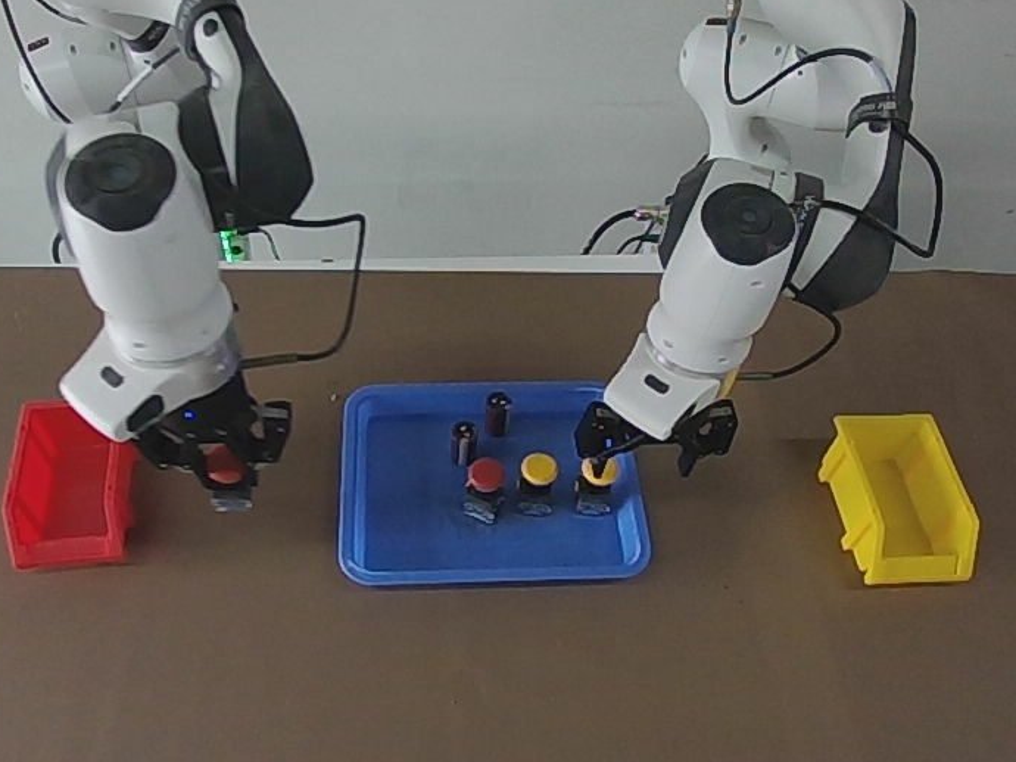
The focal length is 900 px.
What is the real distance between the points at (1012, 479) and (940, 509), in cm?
14.0
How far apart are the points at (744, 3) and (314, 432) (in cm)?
64.8
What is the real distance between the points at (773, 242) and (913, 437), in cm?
50.1
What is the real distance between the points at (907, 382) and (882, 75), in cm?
52.0
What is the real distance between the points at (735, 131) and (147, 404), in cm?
90.0
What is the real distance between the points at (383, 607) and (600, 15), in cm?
120.2
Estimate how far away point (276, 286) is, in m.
1.22
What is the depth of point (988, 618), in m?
0.95
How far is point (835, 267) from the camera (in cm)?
71.7
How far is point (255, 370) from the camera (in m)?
1.13
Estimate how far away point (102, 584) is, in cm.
95.9
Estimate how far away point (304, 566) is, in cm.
97.5
